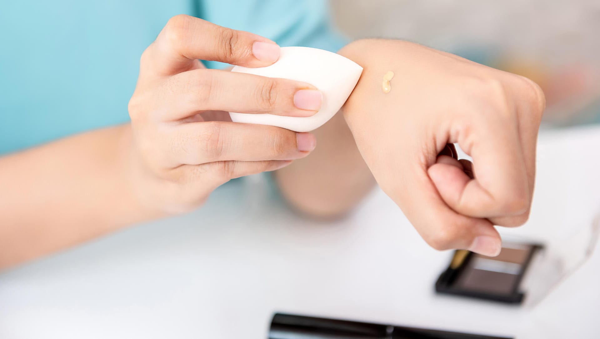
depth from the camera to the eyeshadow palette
The eyeshadow palette sits about 12.4 inches away.
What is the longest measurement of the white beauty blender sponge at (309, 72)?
close to 2.3 inches
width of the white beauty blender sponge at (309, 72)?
Approximately 1.4 inches.
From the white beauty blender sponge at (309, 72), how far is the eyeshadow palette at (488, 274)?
Around 5.9 inches.
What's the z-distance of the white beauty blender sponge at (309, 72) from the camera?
I'd say 9.8 inches.
